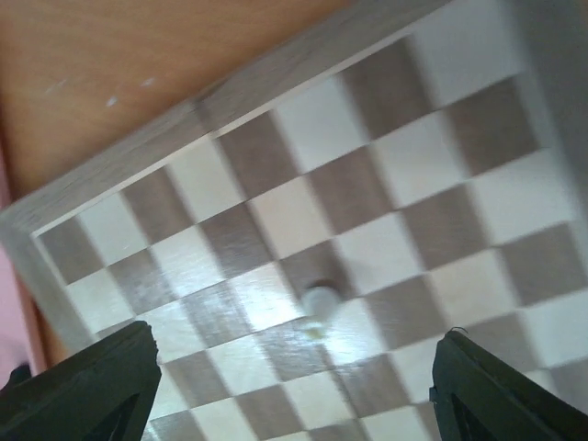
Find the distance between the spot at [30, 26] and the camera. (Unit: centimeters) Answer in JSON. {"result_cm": 18.9}
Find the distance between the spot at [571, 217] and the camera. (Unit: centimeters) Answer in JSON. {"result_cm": 14.0}
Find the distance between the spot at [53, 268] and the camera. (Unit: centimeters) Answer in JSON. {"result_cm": 19.5}
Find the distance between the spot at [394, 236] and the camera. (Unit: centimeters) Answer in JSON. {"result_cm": 15.5}
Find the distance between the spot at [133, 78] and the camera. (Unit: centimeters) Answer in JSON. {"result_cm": 18.6}
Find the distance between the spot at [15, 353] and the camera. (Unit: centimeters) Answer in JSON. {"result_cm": 24.6}
